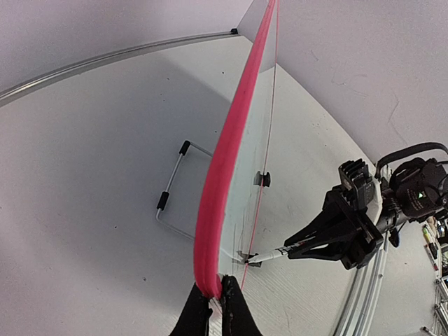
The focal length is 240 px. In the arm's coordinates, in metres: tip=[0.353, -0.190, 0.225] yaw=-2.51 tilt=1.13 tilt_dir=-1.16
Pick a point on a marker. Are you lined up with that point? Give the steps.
Marker: at (282, 251)
Where the gripper would land if lowered vertically: (146, 301)
Offset right in the picture: about 0.133 m
Offset up in the picture: about 0.056 m
Picture right, in the arm's axes = (cos(yaw), sin(yaw)) = (cos(-2.51), sin(-2.51)) = (-0.807, -0.590)
Picture up, in the arm's axes = (-sin(yaw), cos(yaw)) = (0.590, -0.807)
Move = offset right * picture right + offset up * picture up = 0.133 * (-0.807, -0.590) + 0.056 * (0.590, -0.807) = (-0.074, -0.124) m
New position = tip + move = (0.353, -0.190) + (-0.074, -0.124) = (0.279, -0.314) m
Distance to move = sqrt((-0.074)^2 + (-0.124)^2) = 0.144 m
Lined up (within 0.02 m)? 0.144 >= 0.02, so no
